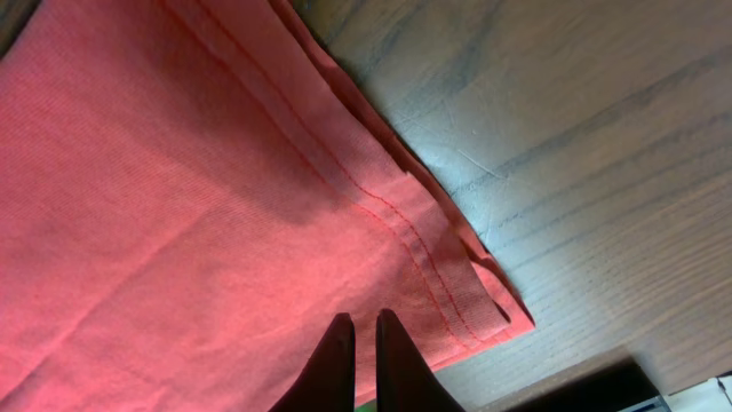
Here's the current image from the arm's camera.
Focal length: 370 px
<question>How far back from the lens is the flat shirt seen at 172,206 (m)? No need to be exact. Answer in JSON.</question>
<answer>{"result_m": 0.13}</answer>
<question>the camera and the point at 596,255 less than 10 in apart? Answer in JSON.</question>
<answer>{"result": true}</answer>
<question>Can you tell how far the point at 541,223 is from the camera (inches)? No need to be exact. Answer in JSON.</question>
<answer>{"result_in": 6}</answer>
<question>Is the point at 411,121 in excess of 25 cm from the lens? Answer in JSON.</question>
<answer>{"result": false}</answer>
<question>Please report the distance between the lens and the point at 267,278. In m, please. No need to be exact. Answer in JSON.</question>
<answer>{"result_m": 0.15}</answer>
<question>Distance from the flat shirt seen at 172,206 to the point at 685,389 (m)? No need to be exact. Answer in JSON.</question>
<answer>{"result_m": 0.32}</answer>
